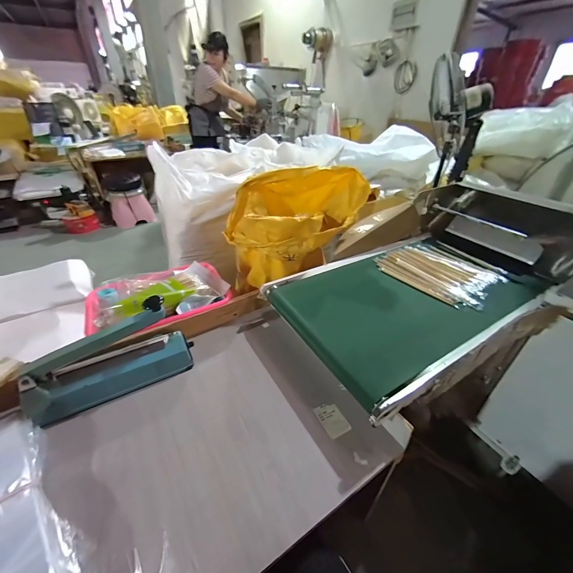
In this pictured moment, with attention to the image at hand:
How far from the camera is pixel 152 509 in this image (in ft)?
1.421

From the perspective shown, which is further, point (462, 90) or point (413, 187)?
point (413, 187)

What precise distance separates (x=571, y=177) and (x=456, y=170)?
40.2 cm

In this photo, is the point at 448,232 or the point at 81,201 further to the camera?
the point at 81,201

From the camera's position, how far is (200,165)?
112.1 cm

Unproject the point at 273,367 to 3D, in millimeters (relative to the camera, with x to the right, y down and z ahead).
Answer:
(-31, 192, 654)

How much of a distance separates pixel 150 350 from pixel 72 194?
2.424 meters

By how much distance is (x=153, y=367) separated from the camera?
1.968 ft

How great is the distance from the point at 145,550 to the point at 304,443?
0.897ft

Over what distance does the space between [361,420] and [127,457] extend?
438 millimetres

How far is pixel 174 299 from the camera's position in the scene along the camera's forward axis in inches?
28.72

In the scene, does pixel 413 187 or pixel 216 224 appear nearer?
pixel 216 224

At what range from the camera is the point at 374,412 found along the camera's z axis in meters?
0.463

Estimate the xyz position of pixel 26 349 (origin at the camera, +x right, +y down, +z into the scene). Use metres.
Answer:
(-0.813, 0.196, 0.863)

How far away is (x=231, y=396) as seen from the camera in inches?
23.30

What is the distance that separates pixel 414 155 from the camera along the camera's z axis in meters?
1.656

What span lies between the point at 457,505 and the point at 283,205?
3.568 ft

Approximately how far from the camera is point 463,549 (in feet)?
2.410

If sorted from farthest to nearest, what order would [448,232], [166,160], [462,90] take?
[462,90] > [166,160] > [448,232]

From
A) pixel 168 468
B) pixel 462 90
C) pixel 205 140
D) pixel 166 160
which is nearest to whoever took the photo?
pixel 168 468

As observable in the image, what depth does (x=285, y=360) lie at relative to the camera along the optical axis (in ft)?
2.207

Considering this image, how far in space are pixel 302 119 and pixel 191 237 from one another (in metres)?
1.733

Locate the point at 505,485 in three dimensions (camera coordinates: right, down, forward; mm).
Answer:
(684, 623, 863)
